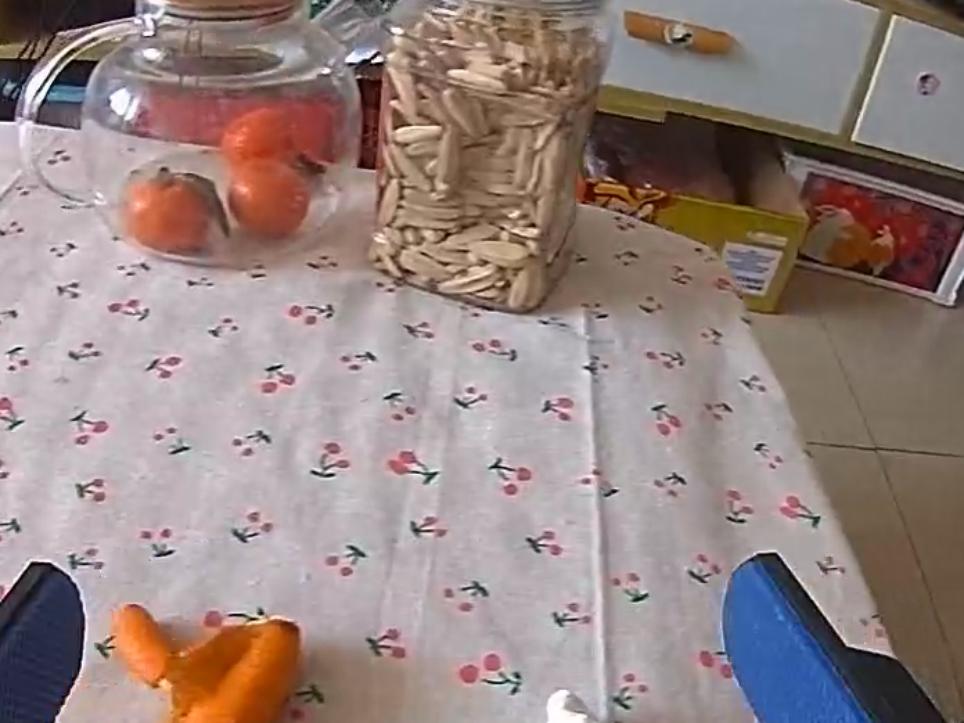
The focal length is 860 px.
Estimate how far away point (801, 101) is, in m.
0.869
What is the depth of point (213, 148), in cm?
36.6
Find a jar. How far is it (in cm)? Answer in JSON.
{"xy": [493, 65], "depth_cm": 31.9}
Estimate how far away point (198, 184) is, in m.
0.373
